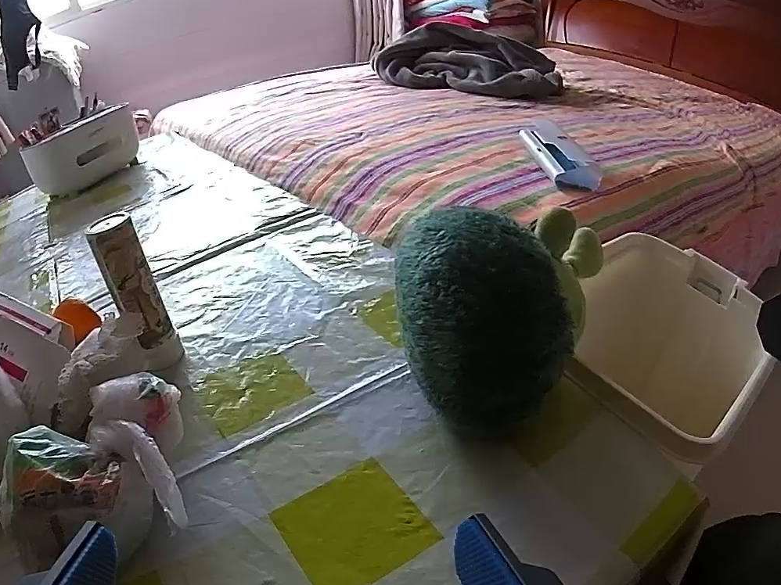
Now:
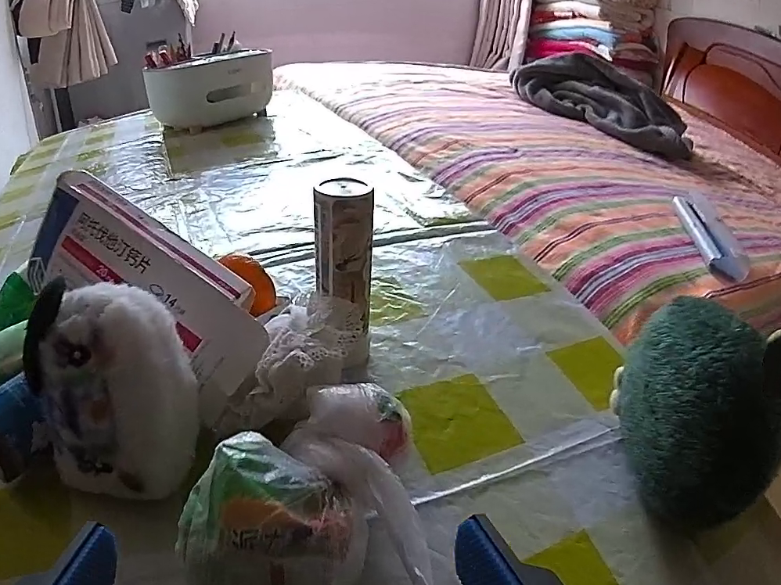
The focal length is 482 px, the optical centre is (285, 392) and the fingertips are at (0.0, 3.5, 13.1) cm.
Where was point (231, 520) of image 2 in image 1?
[18, 487]
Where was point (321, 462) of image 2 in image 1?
[99, 440]
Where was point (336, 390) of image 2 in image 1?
[110, 383]
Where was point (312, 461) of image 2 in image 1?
[93, 440]
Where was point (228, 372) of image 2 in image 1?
[46, 391]
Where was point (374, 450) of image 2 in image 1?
[134, 422]
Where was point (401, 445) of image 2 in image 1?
[162, 414]
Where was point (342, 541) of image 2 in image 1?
[108, 494]
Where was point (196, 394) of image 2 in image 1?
[26, 413]
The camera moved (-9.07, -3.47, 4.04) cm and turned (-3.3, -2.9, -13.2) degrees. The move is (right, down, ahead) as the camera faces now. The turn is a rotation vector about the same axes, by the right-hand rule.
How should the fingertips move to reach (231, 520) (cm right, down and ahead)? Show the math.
Match in image 1: (18, 487)
Lens distortion: too large to triangulate
Depth by eye: about 14.3 cm
Right of the camera = (x - centre x) * depth / focal length = (231 - 285) * 14.3 / 482 = -1.6 cm
Down from the camera = (y - centre y) * depth / focal length = (520 - 392) * 14.3 / 482 = 3.8 cm
Offset = (right, down, depth) - fingertips = (-1.6, 3.8, 14.3) - (0.0, 3.5, 13.1) = (-1.6, 0.3, 1.2) cm
Between the fingers? maybe
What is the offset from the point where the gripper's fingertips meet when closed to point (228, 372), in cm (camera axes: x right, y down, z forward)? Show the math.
Match in image 1: (46, 391)
Lens distortion: too large to triangulate
Depth by eye: about 21.2 cm
Right of the camera = (x - centre x) * depth / focal length = (228 - 285) * 21.2 / 482 = -2.5 cm
Down from the camera = (y - centre y) * depth / focal length = (372 - 392) * 21.2 / 482 = -0.9 cm
Offset = (right, down, depth) - fingertips = (-2.5, -0.9, 21.2) - (0.0, 3.5, 13.1) = (-2.5, -4.4, 8.1) cm
Between the fingers? no
